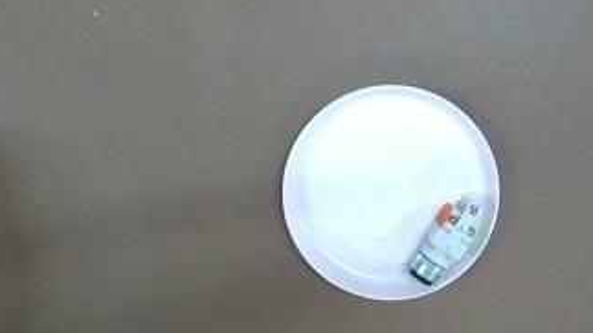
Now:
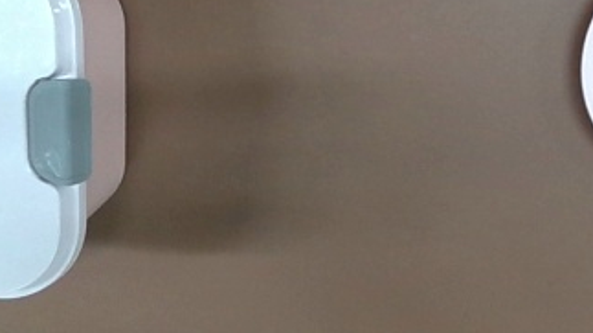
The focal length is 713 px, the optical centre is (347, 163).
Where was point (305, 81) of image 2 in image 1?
[57, 242]
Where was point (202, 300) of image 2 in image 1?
out of view
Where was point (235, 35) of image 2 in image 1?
out of view
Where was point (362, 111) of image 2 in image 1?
[110, 263]
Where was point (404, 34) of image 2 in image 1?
[137, 193]
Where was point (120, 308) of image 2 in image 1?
out of view
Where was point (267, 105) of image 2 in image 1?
[25, 266]
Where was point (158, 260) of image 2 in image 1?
out of view
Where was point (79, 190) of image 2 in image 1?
out of view
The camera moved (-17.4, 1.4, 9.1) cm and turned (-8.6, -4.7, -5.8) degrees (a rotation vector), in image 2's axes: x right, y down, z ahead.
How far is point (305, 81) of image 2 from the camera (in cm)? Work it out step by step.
Same point in image 1: (57, 242)
Lens distortion: small
Corrected for the turn = (57, 242) rotated by (8.6, 4.7, 5.8) degrees = (123, 108)
Parallax in x = 123 - 305 = -182 px
Pixels from centre = 123 - 347 = -224 px
Depth = (focal length * move right - pixels from centre * move ahead) / parallax = (713 * (-17.4) - (-224) * 9.1) / (-182) = (-12406.2 - (-2038.4)) / (-182) = -10367.8 / (-182) = 57.0 cm
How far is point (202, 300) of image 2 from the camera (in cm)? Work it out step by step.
Same point in image 1: out of view, so can't triangulate
Depth ≈ 61.8 cm
